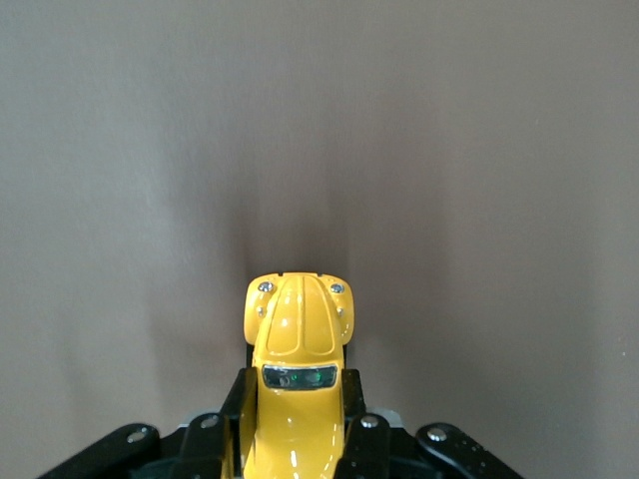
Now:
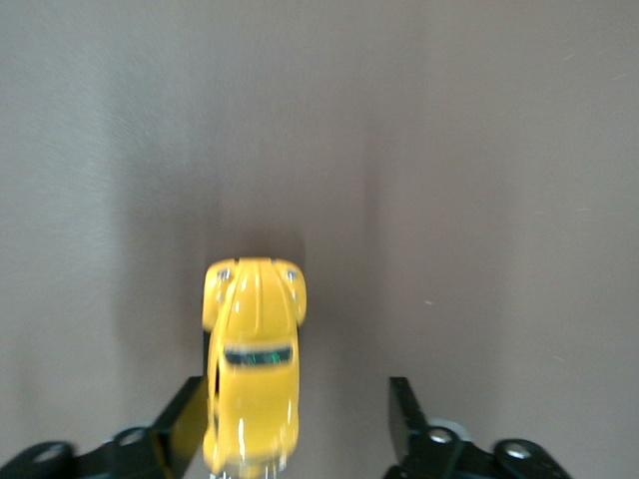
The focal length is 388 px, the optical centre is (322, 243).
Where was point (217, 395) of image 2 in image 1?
moved
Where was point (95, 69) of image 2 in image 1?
out of view
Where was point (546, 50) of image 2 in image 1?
[603, 361]
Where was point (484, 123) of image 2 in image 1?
[544, 447]
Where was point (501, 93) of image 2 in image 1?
[559, 414]
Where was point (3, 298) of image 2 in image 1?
out of view
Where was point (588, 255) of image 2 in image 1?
out of view
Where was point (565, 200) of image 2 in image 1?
out of view
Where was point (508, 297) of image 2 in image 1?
out of view
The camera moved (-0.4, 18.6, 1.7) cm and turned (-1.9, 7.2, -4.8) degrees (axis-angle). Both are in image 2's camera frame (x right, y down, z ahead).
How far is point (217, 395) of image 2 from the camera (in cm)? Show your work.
Match in image 1: it moved, so can't triangulate
Estimated depth ≈ 14.9 cm
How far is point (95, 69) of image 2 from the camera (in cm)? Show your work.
Match in image 1: out of view, so can't triangulate
Estimated depth ≈ 15.8 cm
